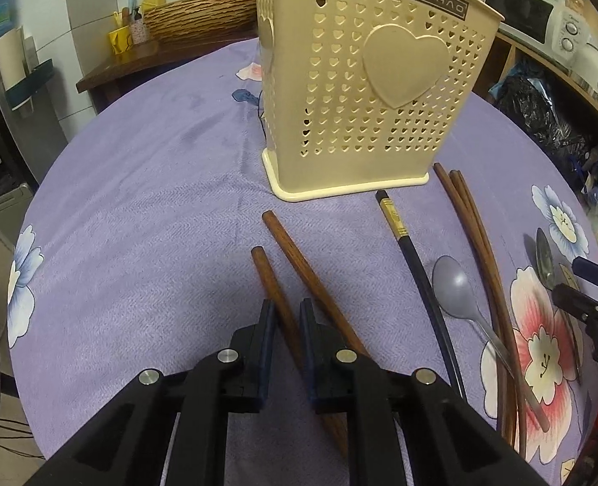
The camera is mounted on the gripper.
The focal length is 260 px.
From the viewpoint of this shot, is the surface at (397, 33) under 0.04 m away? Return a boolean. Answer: False
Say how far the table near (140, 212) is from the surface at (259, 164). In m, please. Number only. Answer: 0.096
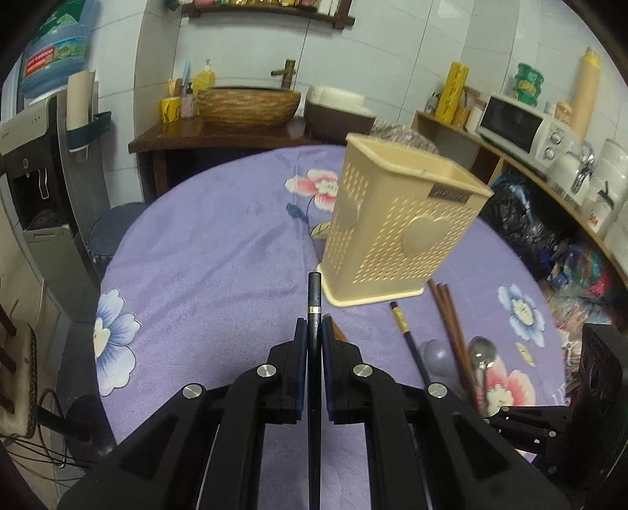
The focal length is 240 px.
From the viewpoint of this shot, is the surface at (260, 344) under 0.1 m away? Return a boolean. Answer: False
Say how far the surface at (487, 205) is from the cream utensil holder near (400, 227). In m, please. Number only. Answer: 0.803
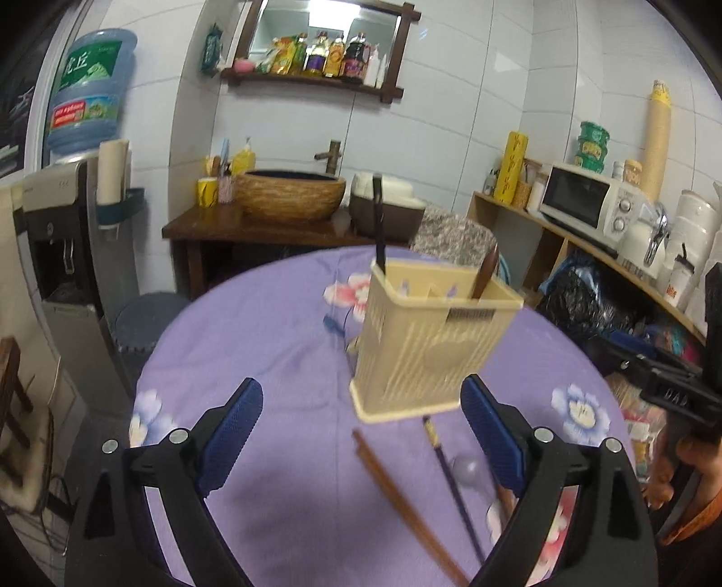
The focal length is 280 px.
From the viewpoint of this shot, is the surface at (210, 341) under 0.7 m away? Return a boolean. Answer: True
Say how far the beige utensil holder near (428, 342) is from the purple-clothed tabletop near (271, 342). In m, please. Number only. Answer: 0.215
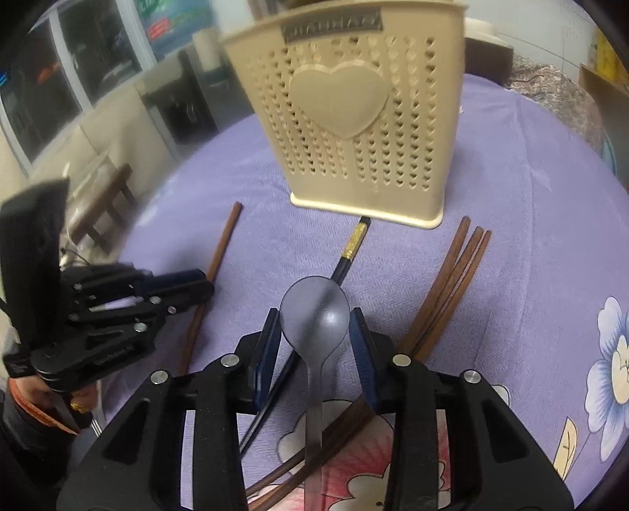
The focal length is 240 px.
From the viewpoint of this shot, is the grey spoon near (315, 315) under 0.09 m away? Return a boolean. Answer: False
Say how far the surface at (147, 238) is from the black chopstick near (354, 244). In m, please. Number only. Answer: 0.248
